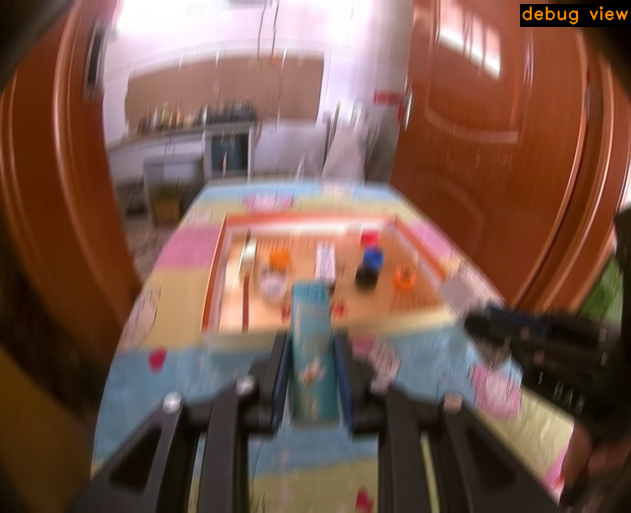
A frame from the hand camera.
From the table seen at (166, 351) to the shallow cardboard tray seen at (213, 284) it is 9.3 cm.
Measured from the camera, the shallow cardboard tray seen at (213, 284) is 25.6 cm away.
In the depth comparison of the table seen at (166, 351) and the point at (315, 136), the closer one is the table seen at (166, 351).
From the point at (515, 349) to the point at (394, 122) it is 184.6 cm.
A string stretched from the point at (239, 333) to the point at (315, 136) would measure 206.7 cm.
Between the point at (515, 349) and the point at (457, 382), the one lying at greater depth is the point at (457, 382).
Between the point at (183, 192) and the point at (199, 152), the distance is 40.3 cm.
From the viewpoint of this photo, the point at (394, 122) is 144.6 cm away.
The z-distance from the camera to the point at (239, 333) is 19.8 cm.
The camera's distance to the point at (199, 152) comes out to 137.0 cm.
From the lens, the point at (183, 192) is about 163.5 cm away.
